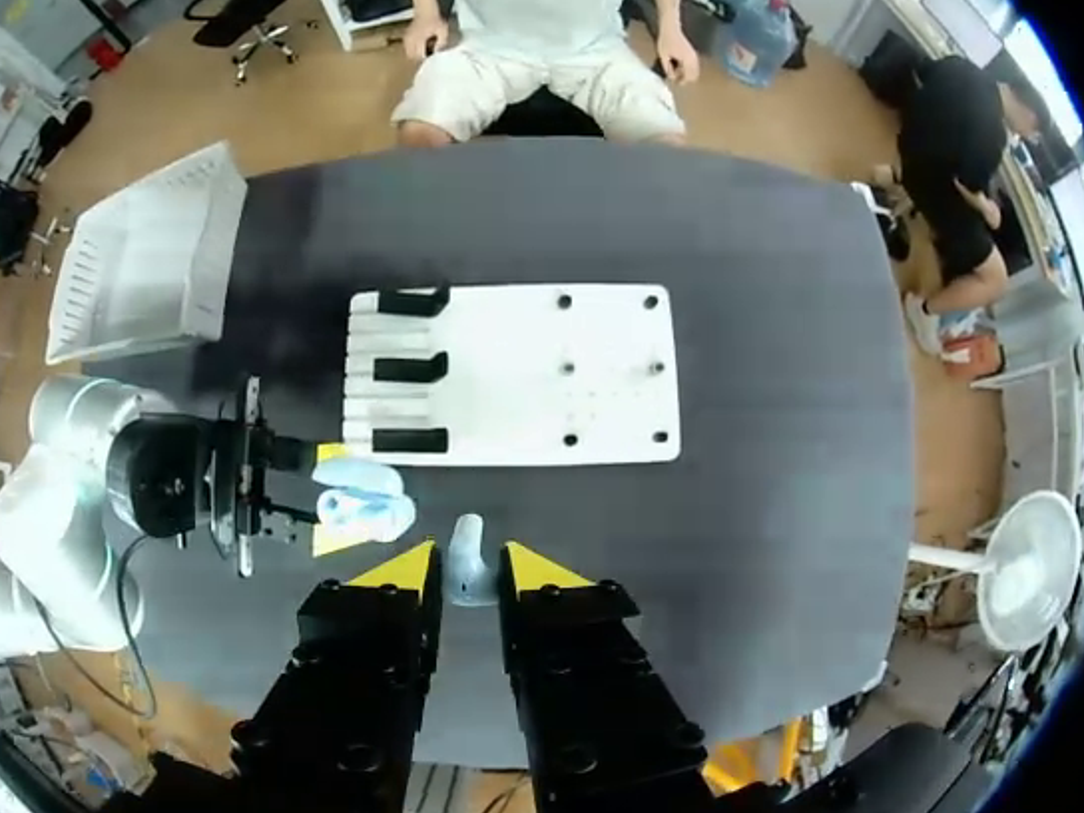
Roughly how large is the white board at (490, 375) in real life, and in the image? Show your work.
Real span ≈ 29.8 cm
Endpoints: (345, 375), (676, 375)
Apparent span = 676 - 345 = 331 px
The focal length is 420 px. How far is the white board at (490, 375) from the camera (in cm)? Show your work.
Depth = focal length * real span / apparent span = 420 * 29.8 / 331 = 37.8 cm
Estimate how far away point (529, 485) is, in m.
0.352
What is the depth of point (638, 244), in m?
0.373
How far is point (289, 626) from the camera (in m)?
0.354
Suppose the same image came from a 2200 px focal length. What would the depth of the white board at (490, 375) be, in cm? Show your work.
Depth = focal length * real span / apparent span = 2200 * 29.8 / 331 = 198.1 cm
